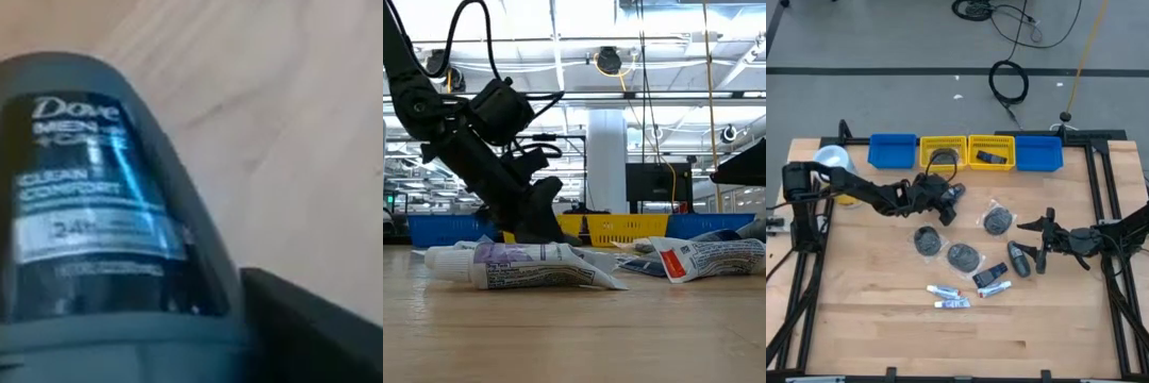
**Please estimate how far the dark Dove bottle at (88, 245) lies from the point at (30, 175). Use cm.**
~1.7 cm

**is the dark Dove bottle at (88, 245) closer than 5 cm to the camera
Answer yes or no.**
no

**What's the camera's distance to the point at (377, 40) (cm)?**
~17.3 cm

**Which of the two, the point at (131, 114) or the point at (240, 96), is further from the camera?**
the point at (240, 96)

